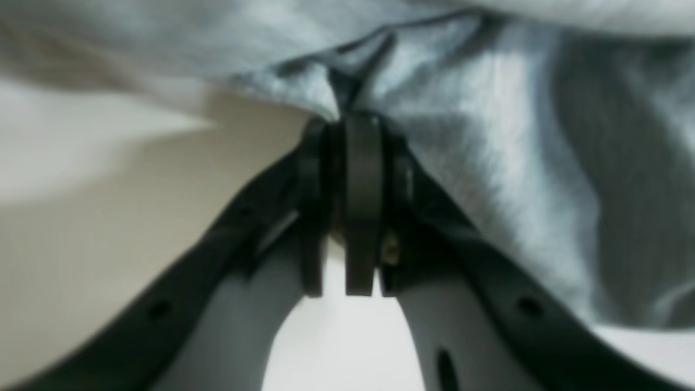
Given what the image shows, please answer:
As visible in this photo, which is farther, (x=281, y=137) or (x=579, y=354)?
(x=281, y=137)

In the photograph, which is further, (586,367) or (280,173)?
(280,173)

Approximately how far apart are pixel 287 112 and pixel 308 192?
4.9 centimetres

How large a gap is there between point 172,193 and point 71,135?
0.035 metres

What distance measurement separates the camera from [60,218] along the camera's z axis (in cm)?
13.0

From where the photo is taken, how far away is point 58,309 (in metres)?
0.134

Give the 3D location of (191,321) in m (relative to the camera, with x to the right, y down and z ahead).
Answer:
(-0.022, 0.018, 0.061)

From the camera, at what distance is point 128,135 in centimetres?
12.8

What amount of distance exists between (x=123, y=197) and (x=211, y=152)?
30mm

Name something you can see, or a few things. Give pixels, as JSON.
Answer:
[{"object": "T-shirt", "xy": [341, 96]}]

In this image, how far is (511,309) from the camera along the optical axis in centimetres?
6.2

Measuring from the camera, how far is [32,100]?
0.413ft

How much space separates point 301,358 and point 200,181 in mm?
65

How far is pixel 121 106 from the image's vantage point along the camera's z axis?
127 millimetres

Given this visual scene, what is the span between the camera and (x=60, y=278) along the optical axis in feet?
0.436

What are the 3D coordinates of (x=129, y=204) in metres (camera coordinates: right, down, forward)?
(-0.067, 0.003, 0.130)

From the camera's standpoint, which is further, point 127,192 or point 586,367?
point 127,192

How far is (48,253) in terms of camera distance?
0.432 feet
